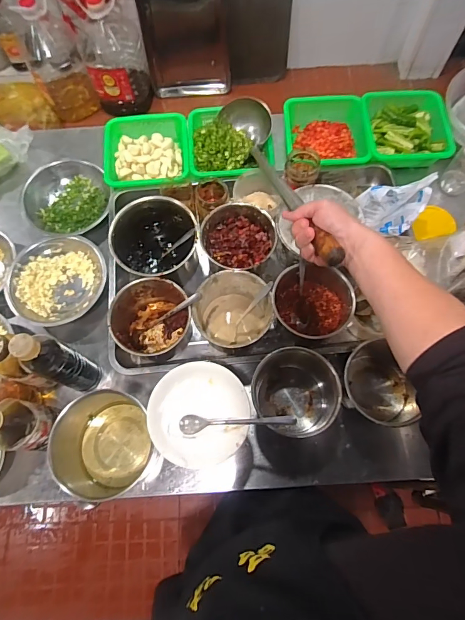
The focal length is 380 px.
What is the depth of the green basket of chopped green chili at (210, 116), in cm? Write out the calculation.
Opposite edges: (188, 145), (274, 145)
Physical size ≈ 17.9 cm
Apparent size = 274 - 188 = 86 px
Depth = focal length × physical size / apparent size = 380 × 17.9 / 86 = 79.1 cm
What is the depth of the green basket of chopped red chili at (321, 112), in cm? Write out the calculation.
Opposite edges: (284, 132), (366, 132)
Physical size ≈ 17.9 cm
Apparent size = 366 - 284 = 82 px
Depth = focal length × physical size / apparent size = 380 × 17.9 / 82 = 83.0 cm
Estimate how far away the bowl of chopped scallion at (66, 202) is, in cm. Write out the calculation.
Opposite edges: (22, 197), (109, 197)
Physical size ≈ 18.0 cm
Apparent size = 109 - 22 = 87 px
Depth = focal length × physical size / apparent size = 380 × 18.0 / 87 = 78.6 cm
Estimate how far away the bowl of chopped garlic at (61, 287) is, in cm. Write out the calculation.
Opposite edges: (6, 281), (106, 281)
Physical size ≈ 19.1 cm
Apparent size = 106 - 6 = 100 px
Depth = focal length × physical size / apparent size = 380 × 19.1 / 100 = 72.6 cm
